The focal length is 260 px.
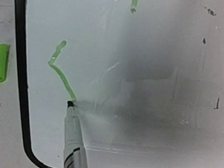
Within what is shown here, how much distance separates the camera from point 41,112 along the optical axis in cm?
14.8

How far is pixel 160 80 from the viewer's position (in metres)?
0.125

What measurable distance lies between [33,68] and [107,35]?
0.047 metres

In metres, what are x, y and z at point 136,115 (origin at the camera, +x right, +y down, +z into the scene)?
(0.014, 0.017, 0.138)

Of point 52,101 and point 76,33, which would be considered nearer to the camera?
point 76,33

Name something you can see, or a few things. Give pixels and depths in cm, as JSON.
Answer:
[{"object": "marker", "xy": [73, 153], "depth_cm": 10.6}]

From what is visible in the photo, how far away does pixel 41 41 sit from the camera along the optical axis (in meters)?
0.126

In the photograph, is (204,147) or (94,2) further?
(204,147)

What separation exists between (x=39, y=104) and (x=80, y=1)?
0.218 ft

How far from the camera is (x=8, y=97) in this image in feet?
0.776

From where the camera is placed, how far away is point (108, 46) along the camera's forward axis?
12.1cm

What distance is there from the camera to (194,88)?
12.5cm

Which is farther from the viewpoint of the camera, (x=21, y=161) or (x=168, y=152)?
(x=21, y=161)

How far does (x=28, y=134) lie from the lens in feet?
0.523

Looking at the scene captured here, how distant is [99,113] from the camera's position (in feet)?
0.462

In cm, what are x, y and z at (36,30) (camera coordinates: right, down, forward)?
(-3.8, -2.7, 12.4)

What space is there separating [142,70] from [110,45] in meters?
0.020

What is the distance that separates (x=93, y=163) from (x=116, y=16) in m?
0.096
